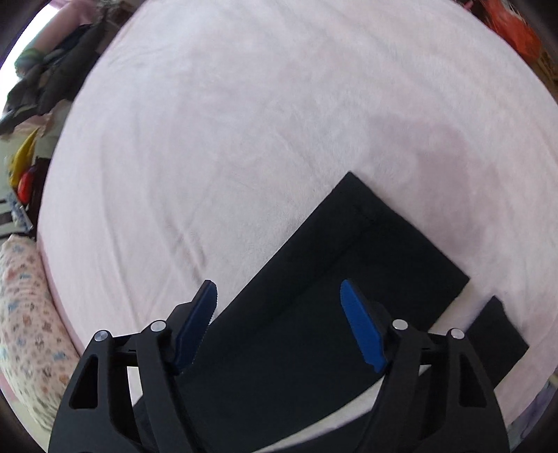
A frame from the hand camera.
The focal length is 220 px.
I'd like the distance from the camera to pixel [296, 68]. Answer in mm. 163 millimeters
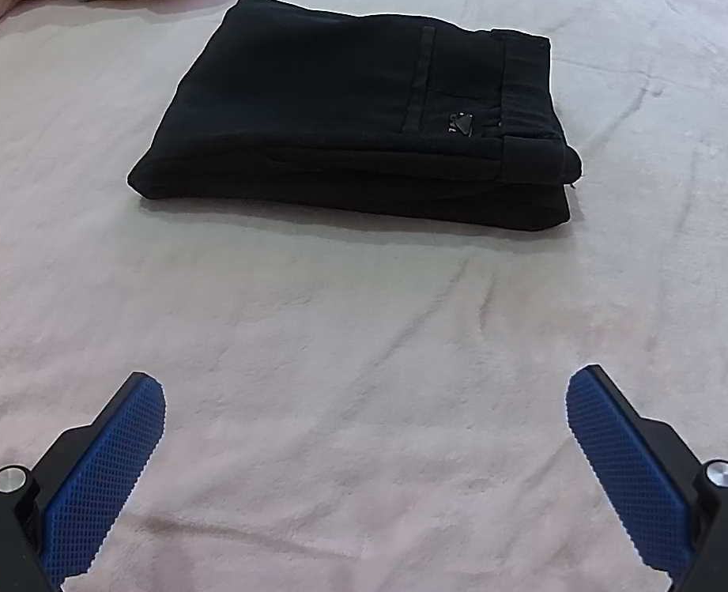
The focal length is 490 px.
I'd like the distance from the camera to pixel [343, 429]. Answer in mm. 250 millimeters
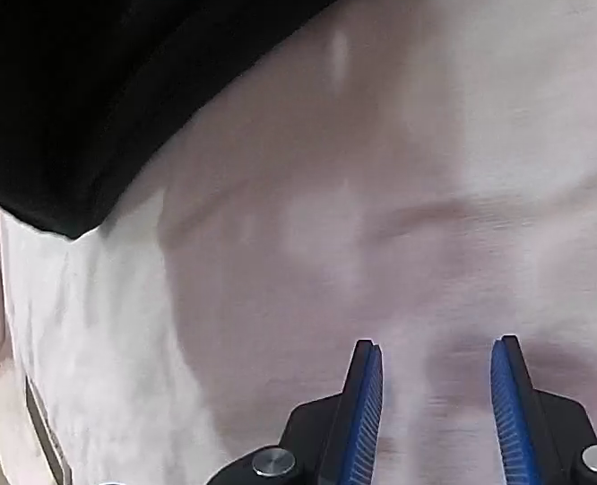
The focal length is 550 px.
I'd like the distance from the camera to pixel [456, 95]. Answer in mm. 124 millimeters
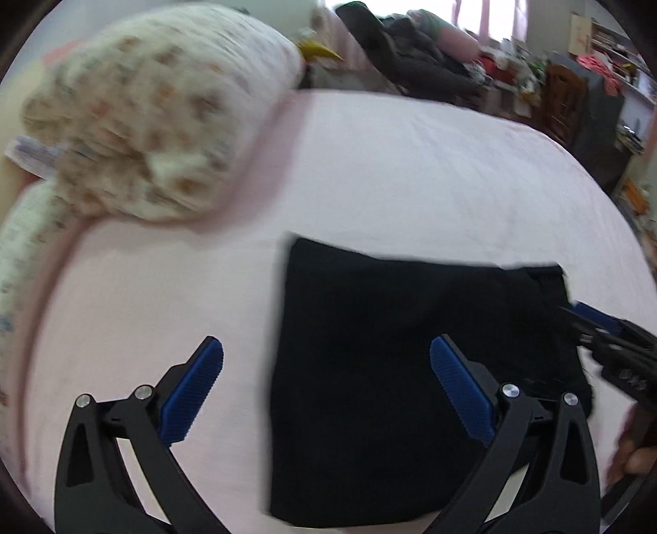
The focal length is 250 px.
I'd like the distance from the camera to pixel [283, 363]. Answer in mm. 181 millimeters
